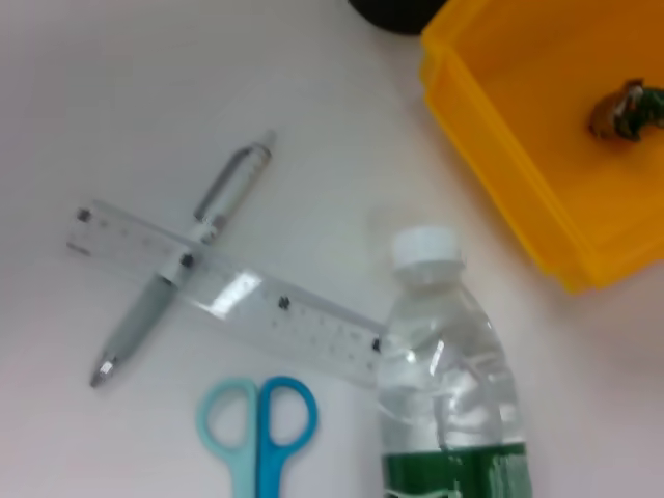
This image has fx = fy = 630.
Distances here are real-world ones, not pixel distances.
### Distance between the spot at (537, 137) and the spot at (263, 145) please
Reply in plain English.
It's about 14.8cm.

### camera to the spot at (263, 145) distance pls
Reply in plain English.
Its depth is about 32.4cm.

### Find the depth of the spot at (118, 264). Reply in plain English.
29.7cm, roughly.

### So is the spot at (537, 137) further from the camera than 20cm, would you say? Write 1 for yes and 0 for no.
1

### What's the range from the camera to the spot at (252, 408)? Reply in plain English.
28.2cm, roughly.

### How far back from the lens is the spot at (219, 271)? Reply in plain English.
It's about 30.2cm away.

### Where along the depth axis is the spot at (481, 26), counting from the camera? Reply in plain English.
Depth: 29.3cm.

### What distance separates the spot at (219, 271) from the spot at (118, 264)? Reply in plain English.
Estimated: 4.6cm.

